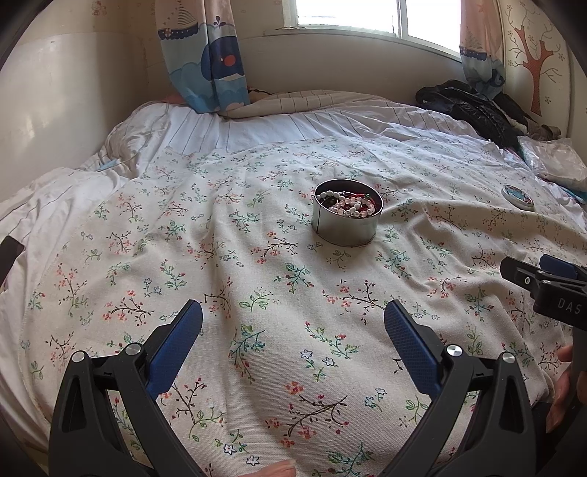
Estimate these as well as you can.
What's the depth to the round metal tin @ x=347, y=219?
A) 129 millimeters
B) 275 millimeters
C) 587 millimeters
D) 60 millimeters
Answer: B)
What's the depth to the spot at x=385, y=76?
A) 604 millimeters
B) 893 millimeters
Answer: B)
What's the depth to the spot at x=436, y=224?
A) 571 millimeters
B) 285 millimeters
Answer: B)
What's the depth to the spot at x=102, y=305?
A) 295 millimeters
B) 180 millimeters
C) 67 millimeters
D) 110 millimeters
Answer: B)
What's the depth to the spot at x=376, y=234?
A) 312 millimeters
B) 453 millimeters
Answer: A)
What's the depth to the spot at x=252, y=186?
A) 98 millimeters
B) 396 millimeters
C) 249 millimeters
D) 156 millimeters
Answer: B)
